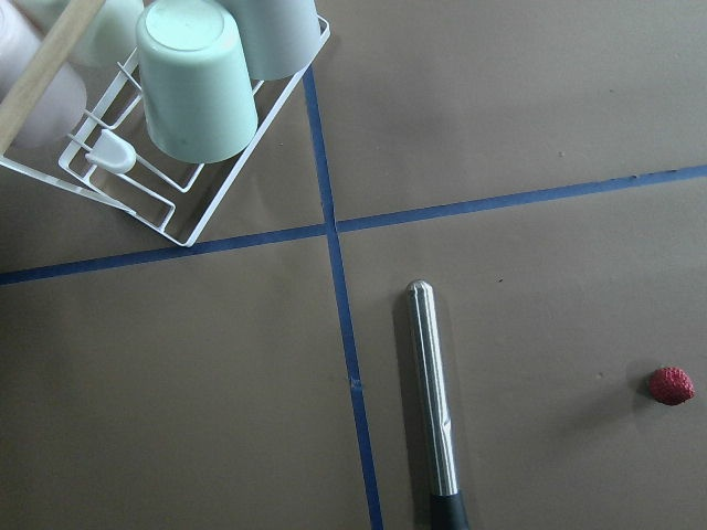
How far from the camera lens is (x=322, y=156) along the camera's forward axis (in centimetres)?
44.0

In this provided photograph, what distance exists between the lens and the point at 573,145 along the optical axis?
440 millimetres

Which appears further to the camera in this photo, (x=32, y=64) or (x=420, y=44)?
(x=420, y=44)

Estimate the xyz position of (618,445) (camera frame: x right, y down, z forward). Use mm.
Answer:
(220, 148, 428)

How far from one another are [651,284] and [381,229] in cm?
23.3

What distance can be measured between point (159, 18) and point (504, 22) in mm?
296

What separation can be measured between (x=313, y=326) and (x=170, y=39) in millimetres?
240

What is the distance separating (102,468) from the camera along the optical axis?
0.427 meters

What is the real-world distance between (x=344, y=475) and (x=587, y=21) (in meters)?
0.441

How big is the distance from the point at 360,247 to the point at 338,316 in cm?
6.1

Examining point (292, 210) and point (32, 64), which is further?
point (292, 210)

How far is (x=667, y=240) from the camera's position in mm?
436

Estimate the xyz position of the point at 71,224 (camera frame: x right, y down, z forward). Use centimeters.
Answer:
(-24.1, -3.7, 43.8)

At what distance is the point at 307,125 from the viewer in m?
0.442

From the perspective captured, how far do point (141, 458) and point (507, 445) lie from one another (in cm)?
30.5

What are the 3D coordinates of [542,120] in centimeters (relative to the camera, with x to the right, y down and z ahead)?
(16.2, -12.7, 44.1)

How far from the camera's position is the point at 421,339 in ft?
1.367

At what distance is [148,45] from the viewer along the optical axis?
28.3 centimetres

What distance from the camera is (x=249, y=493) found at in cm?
42.7

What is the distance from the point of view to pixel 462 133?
441 millimetres
